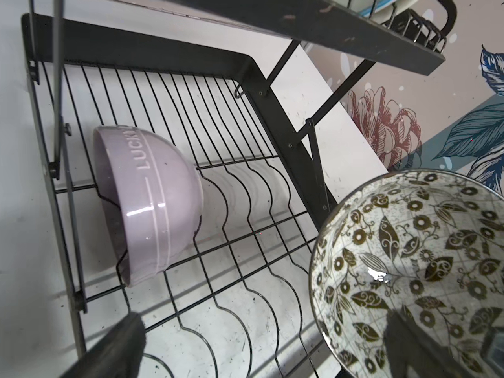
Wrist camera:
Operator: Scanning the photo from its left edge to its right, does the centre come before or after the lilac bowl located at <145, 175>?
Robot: after
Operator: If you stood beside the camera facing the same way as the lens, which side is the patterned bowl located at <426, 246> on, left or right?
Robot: right
